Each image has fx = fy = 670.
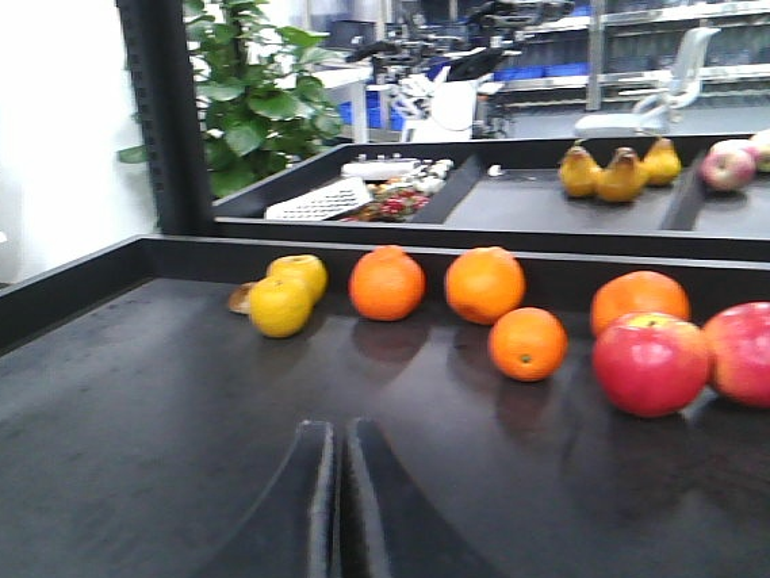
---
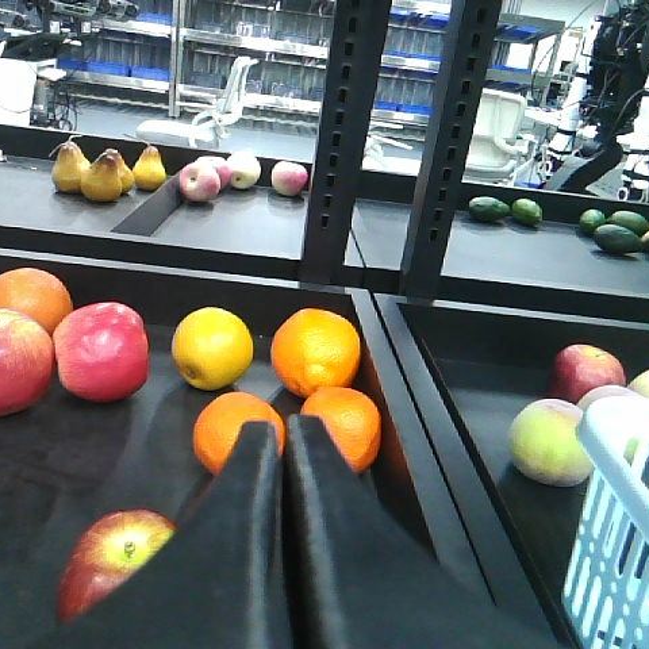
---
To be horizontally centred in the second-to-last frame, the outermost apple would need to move left.
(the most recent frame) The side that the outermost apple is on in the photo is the left.
